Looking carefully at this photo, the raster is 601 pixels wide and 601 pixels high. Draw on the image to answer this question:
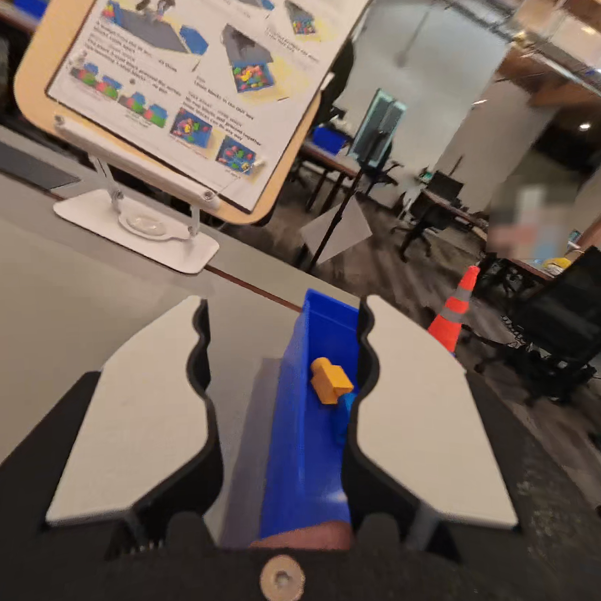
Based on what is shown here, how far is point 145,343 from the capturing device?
0.320 feet

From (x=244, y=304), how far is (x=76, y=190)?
13.72 inches

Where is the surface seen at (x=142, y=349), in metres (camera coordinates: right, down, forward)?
(-0.042, 0.013, 0.095)

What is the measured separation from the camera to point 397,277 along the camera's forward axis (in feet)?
12.311

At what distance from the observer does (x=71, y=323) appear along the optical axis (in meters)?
0.368

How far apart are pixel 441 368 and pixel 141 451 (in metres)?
0.071

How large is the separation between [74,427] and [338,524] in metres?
0.159

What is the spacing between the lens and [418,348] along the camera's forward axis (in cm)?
9.9

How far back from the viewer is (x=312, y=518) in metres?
0.304

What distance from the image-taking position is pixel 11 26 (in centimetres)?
221.3

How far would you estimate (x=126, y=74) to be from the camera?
471 millimetres

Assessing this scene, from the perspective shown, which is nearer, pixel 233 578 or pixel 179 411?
pixel 233 578

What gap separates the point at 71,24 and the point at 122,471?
59.4 cm

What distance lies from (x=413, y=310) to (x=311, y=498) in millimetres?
2987

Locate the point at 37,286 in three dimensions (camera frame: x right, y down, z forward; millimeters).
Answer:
(-284, -14, 388)

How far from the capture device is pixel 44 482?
0.061 metres

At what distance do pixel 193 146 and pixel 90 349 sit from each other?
286mm

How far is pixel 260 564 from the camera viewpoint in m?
0.048

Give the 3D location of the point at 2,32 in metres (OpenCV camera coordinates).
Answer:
(-1.751, -1.560, 2.213)
